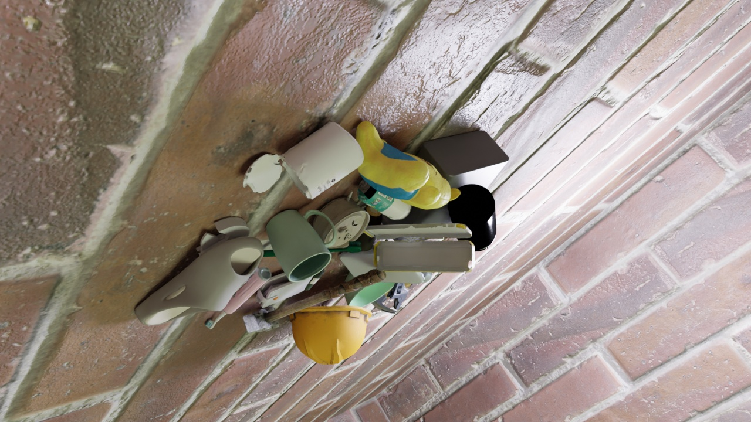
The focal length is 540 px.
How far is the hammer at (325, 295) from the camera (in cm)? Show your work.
Edge pixels: (245, 327), (385, 276)
True span across the view ~ 31.7 cm
Span in pixels = sqrt((385 - 245)**2 + (327 - 276)**2) = 149 px
Distance from the camera = focal length * true span / span in pixels = 540 * 31.7 / 149 = 114.9 cm
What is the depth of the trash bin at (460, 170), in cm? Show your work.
Edge pixels: (384, 224), (486, 132)
True span across the view ~ 28.0 cm
Span in pixels = sqrt((486 - 384)**2 + (224 - 132)**2) = 137 px
Distance from the camera = focal length * true span / span in pixels = 540 * 28.0 / 137 = 110.4 cm
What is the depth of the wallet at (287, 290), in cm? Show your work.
Edge pixels: (262, 308), (309, 277)
True span across the view ~ 12.0 cm
Span in pixels = sqrt((309 - 262)**2 + (308 - 277)**2) = 56 px
Distance from the camera = focal length * true span / span in pixels = 540 * 12.0 / 56 = 115.7 cm
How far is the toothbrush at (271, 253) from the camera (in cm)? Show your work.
Edge pixels: (263, 255), (361, 246)
True span across the view ~ 17.5 cm
Span in pixels = sqrt((361 - 263)**2 + (255 - 246)**2) = 98 px
Distance from the camera = focal length * true span / span in pixels = 540 * 17.5 / 98 = 96.4 cm
